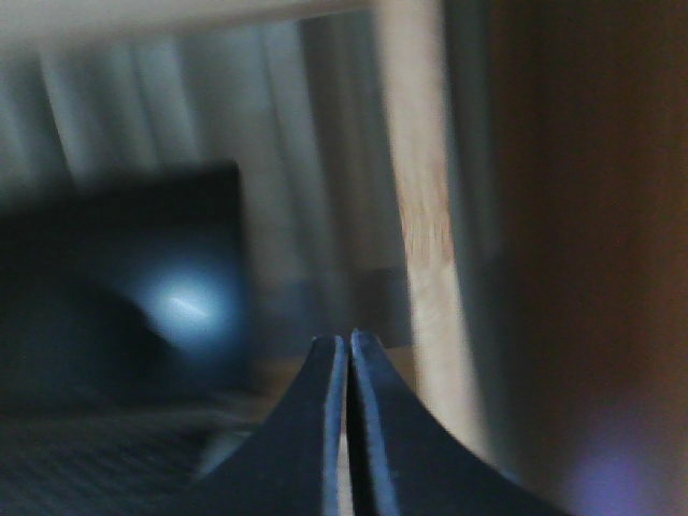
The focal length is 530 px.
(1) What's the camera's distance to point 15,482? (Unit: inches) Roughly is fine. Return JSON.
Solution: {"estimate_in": 17}
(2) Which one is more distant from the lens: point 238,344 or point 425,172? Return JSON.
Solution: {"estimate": "point 238,344"}
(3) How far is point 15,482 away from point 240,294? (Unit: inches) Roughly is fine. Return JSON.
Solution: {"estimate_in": 9}
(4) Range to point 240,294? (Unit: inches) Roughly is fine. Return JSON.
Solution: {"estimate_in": 20}
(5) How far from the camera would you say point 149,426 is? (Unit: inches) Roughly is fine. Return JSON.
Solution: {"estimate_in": 19}
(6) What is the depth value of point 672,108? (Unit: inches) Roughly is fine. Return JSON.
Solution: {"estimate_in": 13}
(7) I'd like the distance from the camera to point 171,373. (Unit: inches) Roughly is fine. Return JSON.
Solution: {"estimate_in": 20}
